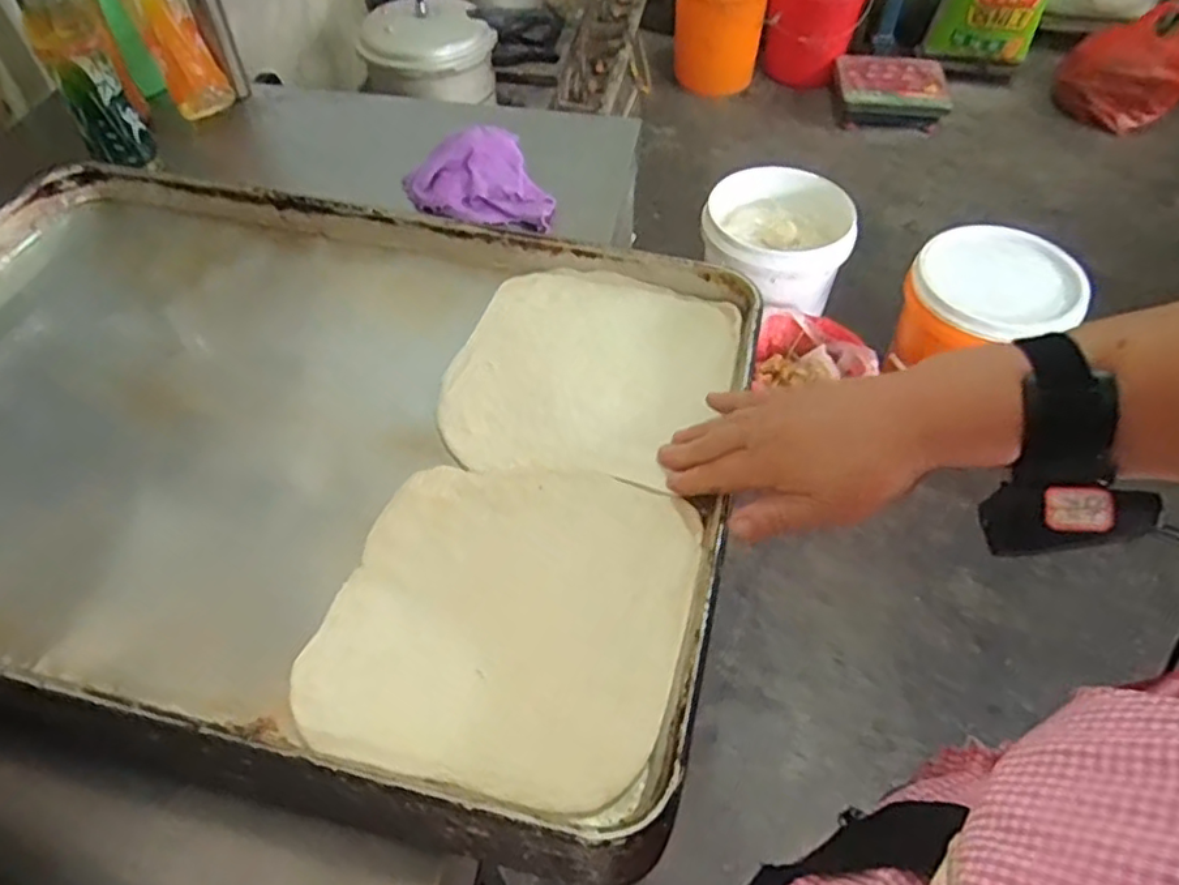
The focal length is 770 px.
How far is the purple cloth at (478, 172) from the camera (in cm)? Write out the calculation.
Edges: (402, 181), (555, 201)
True span ~ 17.2 cm
Span in pixels = sqrt((555 - 402)**2 + (201 - 181)**2) = 154 px
Depth = focal length * true span / span in pixels = 770 * 17.2 / 154 = 86.0 cm
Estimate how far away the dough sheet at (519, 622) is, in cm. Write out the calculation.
Edges: (298, 655), (652, 752)
True span ~ 20.3 cm
Span in pixels = sqrt((652 - 298)**2 + (752 - 655)**2) = 367 px
Depth = focal length * true span / span in pixels = 770 * 20.3 / 367 = 42.6 cm
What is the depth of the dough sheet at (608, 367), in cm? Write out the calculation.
Edges: (442, 379), (733, 379)
True span ~ 20.3 cm
Span in pixels = 733 - 442 = 291 px
Depth = focal length * true span / span in pixels = 770 * 20.3 / 291 = 53.7 cm
